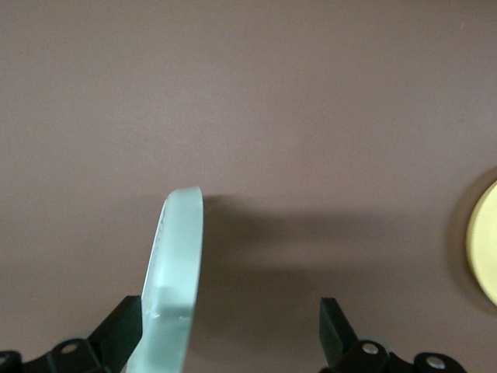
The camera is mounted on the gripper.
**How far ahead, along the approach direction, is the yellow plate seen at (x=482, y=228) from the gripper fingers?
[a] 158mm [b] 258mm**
[a] 158mm

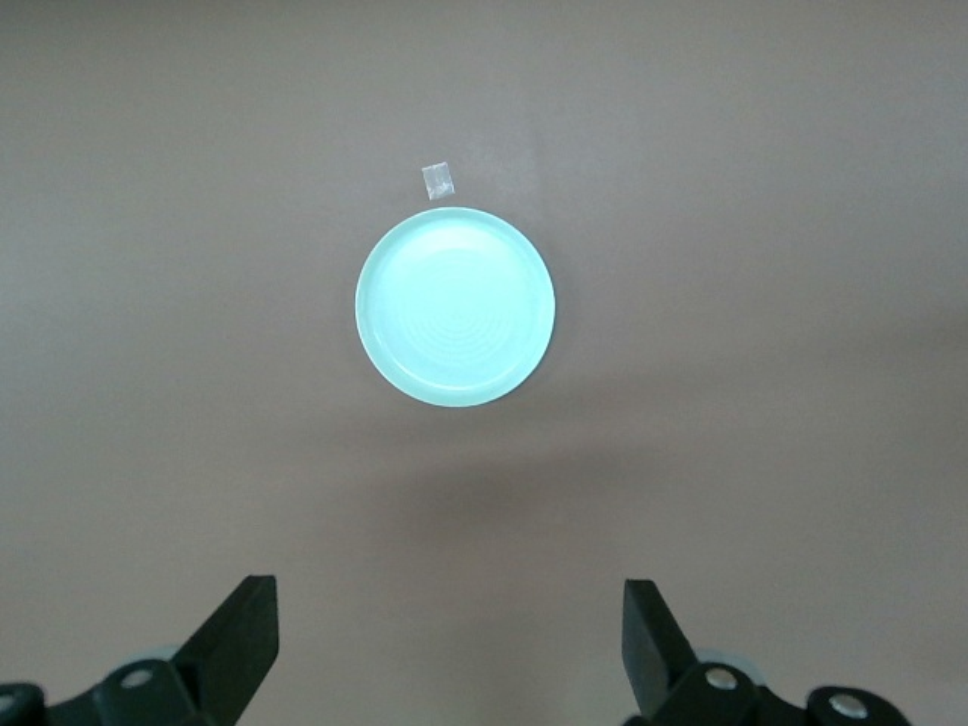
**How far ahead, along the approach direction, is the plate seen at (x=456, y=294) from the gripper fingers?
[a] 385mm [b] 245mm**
[a] 385mm

